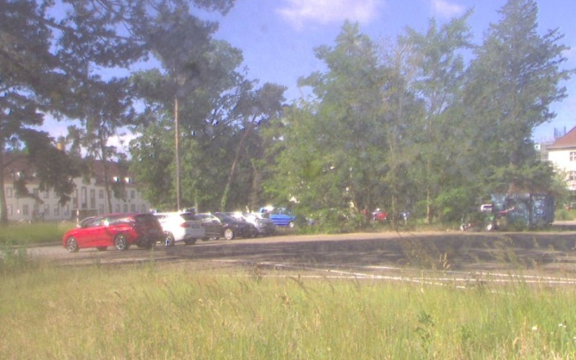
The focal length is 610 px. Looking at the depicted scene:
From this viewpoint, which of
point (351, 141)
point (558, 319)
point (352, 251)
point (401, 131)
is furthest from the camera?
point (351, 141)

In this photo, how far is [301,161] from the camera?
33423mm

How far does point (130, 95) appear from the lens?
1788 centimetres

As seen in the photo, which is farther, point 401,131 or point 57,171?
point 57,171

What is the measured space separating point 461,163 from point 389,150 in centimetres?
538

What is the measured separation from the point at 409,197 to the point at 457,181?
2.52 meters

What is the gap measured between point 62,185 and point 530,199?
30047 millimetres

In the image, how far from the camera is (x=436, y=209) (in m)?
30.3

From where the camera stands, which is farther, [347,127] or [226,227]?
[347,127]

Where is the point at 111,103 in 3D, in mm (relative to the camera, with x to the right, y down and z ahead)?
(-5278, -2197, 18122)

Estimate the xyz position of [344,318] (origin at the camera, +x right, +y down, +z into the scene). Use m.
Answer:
(0.51, 1.19, 5.38)

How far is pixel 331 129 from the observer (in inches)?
1176

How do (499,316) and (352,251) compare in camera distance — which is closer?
(499,316)

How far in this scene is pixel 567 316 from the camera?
17.1 ft

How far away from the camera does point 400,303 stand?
6727 mm

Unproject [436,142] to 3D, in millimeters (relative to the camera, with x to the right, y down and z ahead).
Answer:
(6741, -1640, 28274)

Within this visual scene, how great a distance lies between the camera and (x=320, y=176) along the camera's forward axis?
33077 millimetres

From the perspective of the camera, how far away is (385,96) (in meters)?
30.5

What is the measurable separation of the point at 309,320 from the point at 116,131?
1466 centimetres

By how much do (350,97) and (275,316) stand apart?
24.4 meters

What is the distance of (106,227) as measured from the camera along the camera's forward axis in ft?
77.2

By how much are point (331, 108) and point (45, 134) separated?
22.5 metres

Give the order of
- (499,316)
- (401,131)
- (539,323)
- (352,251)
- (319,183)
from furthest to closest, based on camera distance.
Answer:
(401,131) → (319,183) → (352,251) → (499,316) → (539,323)
